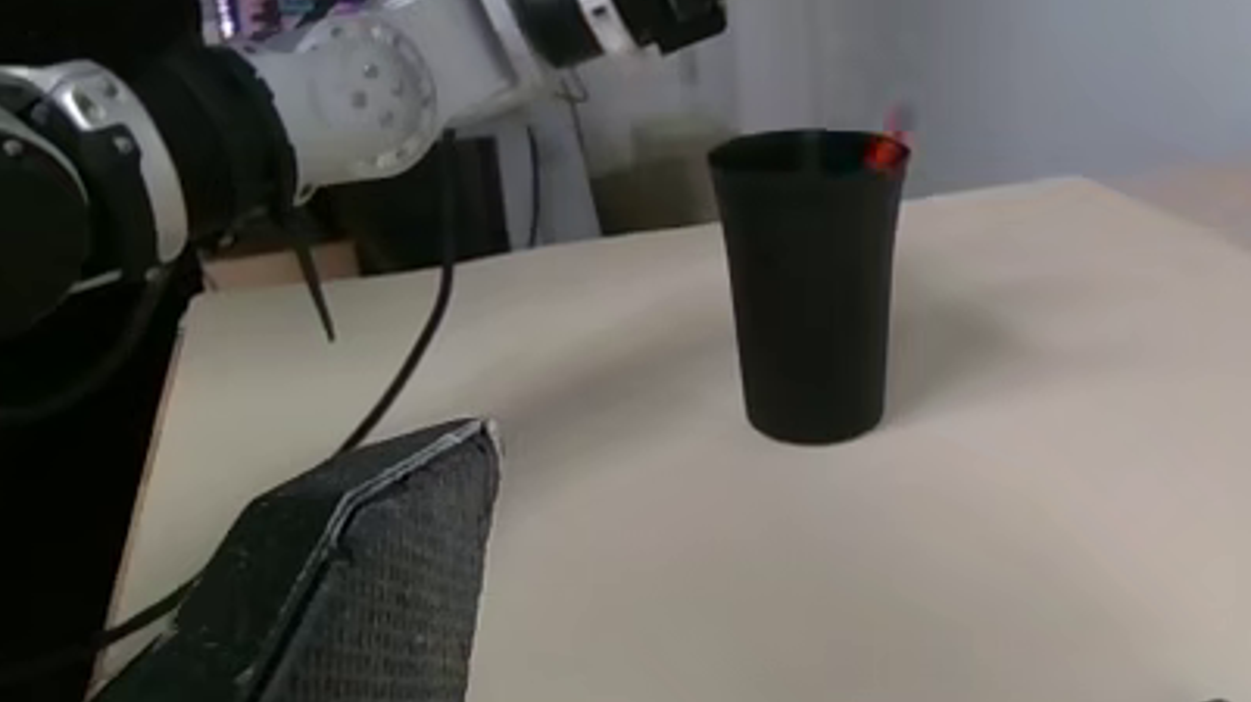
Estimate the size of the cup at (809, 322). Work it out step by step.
Actual size ≈ 13.2 cm
Endpoints: (809, 132), (809, 444)
Apparent size = 444 − 132 = 312 px
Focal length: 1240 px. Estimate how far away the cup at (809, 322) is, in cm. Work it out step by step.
Distance from the camera = focal length × actual size / apparent size = 1240 × 13.2 / 312 = 52.5 cm
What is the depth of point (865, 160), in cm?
51.6
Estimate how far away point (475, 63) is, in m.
0.465
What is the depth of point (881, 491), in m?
0.477
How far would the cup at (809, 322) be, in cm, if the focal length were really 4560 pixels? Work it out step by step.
Distance from the camera = focal length × actual size / apparent size = 4560 × 13.2 / 312 = 192.9 cm
